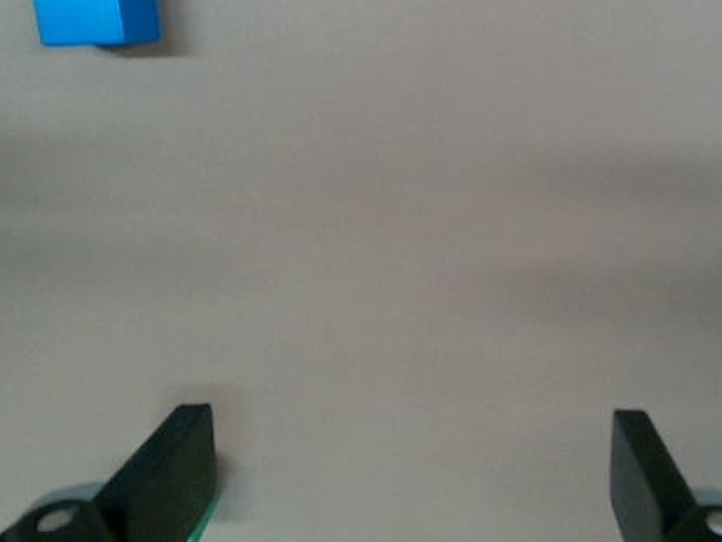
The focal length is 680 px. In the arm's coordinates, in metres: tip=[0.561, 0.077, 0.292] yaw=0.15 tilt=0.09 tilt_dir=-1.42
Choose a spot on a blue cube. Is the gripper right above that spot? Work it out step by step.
Blue cube: at (93, 0)
Spot straight below the gripper: (443, 178)
Gap right in the image ~ -0.193 m
Gap up in the image ~ 0.115 m
Image right, in the arm's axes = (cos(yaw), sin(yaw)) = (cos(0.15), sin(0.15)) = (0.989, 0.149)
Image up, in the arm's axes = (-sin(yaw), cos(yaw)) = (-0.149, 0.989)
Move = gap right * image right + gap up * image up = -0.193 * (0.989, 0.149) + 0.115 * (-0.149, 0.989) = (-0.208, 0.085) m
Target = tip + move = (0.561, 0.077) + (-0.208, 0.085) = (0.353, 0.162) m
Distance to move = sqrt((-0.208)**2 + 0.085**2) = 0.225 m
Lined up (within 0.02 m)? 0.225 >= 0.02, so no
